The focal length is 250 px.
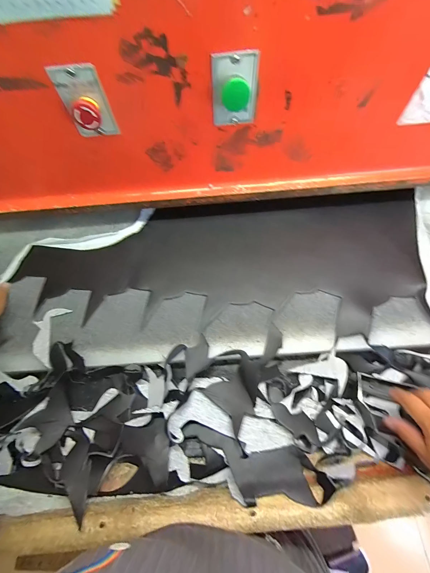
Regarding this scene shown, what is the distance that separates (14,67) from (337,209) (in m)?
0.57

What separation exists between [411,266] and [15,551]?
2.446 feet

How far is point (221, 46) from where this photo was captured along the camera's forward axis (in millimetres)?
302

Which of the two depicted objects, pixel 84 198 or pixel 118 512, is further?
pixel 84 198

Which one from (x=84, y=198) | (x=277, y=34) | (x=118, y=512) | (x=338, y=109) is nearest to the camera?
(x=277, y=34)

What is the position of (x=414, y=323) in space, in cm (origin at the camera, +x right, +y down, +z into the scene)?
(35.7, 6.6, 44.3)

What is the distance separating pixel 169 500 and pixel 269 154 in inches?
22.66

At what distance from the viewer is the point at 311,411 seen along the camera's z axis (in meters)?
0.41

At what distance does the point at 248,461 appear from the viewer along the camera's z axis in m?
0.38

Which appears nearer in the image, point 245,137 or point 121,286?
point 245,137

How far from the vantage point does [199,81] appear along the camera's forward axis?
33.6cm

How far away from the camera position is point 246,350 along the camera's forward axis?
17.18 inches

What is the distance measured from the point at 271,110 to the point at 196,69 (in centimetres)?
12.5

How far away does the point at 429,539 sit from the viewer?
1.10 m

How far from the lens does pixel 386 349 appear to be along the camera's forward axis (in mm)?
430

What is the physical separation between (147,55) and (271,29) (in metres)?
0.15

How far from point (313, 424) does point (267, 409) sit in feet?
0.24

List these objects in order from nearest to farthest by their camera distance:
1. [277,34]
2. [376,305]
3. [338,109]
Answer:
[277,34], [338,109], [376,305]

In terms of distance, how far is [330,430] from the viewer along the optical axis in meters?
0.39

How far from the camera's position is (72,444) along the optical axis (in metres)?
0.40

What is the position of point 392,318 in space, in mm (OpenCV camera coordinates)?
(323, 58, 451)

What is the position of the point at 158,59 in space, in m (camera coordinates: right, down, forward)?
(-0.071, -0.287, 0.308)

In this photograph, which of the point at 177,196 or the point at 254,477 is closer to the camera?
the point at 254,477
